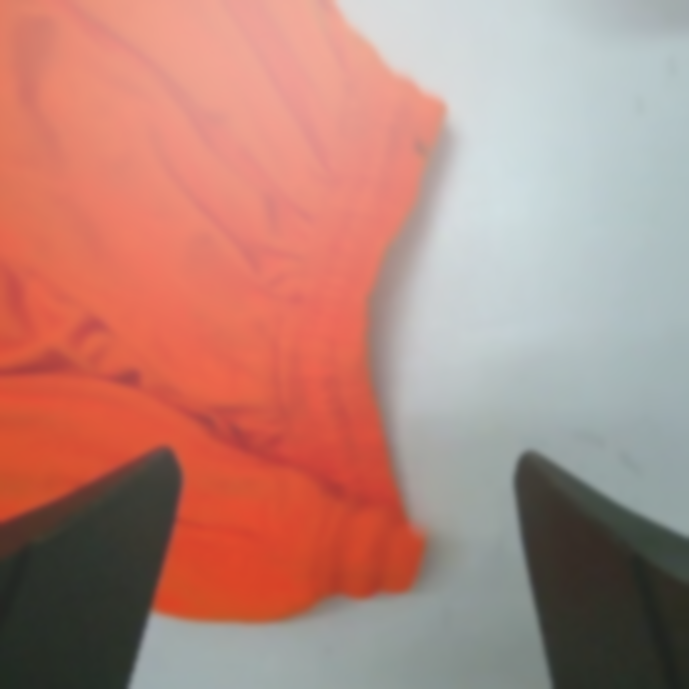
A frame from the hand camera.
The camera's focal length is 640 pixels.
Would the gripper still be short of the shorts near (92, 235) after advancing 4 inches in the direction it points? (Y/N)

Y

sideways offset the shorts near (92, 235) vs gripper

6 inches to the left

